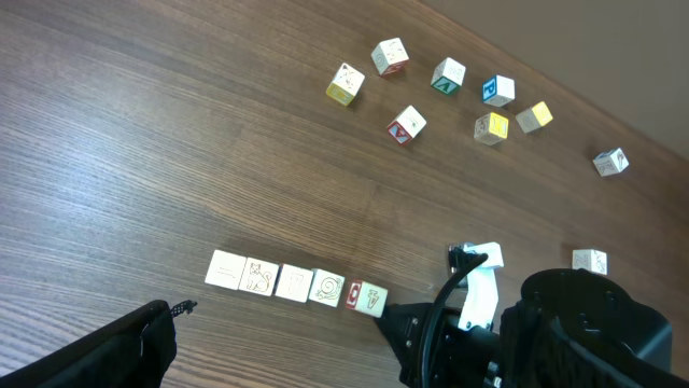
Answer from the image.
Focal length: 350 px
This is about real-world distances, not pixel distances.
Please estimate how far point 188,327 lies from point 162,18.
31.4 cm
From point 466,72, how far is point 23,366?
57.2 cm
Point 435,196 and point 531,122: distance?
19.4 cm
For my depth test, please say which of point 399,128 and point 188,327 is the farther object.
point 399,128
